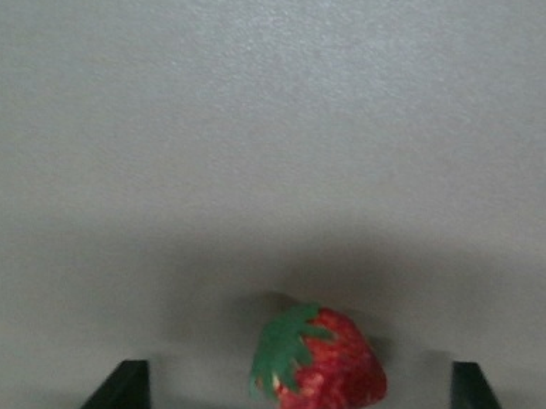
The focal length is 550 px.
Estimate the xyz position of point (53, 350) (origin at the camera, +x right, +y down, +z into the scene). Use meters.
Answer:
(-0.063, 0.042, 0.170)

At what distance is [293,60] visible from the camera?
0.506 ft

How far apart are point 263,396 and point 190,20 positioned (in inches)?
4.36

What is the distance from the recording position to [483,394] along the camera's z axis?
12.9 centimetres

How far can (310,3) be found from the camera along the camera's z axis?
15.2 cm

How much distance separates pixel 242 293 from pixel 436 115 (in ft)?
0.25

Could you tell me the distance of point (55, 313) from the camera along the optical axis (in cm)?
16.8

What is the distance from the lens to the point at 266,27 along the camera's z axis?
0.15 metres

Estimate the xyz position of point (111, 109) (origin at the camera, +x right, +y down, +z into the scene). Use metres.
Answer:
(-0.046, -0.027, 0.161)

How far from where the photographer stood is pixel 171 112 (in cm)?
15.9

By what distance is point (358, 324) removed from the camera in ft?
0.52

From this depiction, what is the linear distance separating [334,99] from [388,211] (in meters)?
0.04

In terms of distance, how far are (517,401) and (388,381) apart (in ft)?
0.13

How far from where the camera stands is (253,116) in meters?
0.16

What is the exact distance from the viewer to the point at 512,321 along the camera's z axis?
6.13 inches

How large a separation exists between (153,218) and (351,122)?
63 mm

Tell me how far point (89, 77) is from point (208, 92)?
0.03 meters

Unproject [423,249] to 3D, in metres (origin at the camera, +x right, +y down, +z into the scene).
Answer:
(0.044, 0.013, 0.156)
